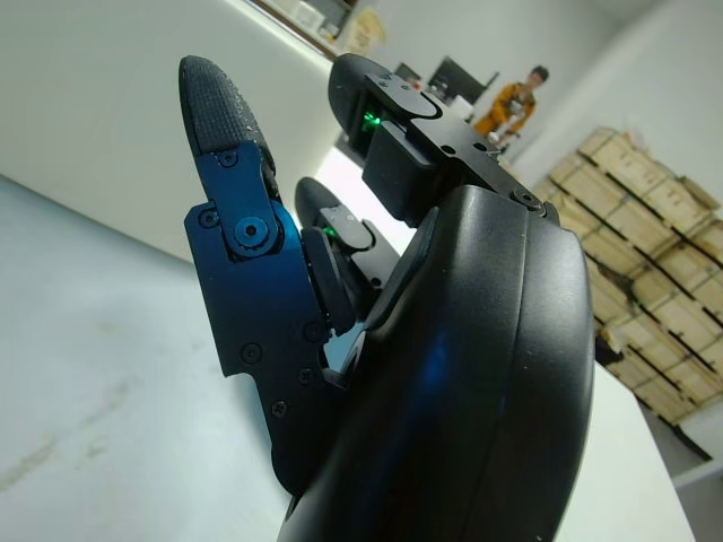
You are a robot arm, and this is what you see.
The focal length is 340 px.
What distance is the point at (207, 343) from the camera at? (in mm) 221 mm.
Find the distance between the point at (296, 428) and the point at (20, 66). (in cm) 25.5 cm.
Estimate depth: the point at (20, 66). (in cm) 18.3 cm.
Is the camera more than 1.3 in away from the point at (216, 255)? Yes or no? Yes.
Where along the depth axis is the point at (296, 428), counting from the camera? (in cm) 6.7 cm.
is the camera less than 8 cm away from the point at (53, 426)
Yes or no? No.
